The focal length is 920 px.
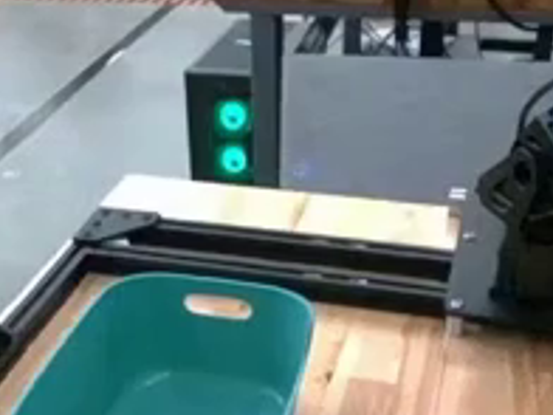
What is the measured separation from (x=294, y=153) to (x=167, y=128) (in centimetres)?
171.3

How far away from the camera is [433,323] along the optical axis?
71.5 centimetres

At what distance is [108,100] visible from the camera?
3636 mm

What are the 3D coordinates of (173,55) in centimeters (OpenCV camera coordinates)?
(-45.6, -65.5, 409.0)

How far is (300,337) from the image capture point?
0.59 m

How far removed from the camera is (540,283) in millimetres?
691

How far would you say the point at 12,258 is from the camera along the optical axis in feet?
8.44

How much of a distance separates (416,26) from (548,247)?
1123mm

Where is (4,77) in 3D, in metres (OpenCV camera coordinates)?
(-1.155, -0.543, 3.894)

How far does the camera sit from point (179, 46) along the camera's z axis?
4203mm

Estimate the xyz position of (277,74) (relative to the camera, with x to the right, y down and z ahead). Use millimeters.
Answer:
(-1, -257, 1857)

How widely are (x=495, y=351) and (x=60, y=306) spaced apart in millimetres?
342

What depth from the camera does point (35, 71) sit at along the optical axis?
12.975 feet

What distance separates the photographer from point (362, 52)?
175.4 cm

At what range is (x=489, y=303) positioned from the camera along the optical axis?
0.70 meters

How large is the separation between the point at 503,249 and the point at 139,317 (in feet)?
0.93
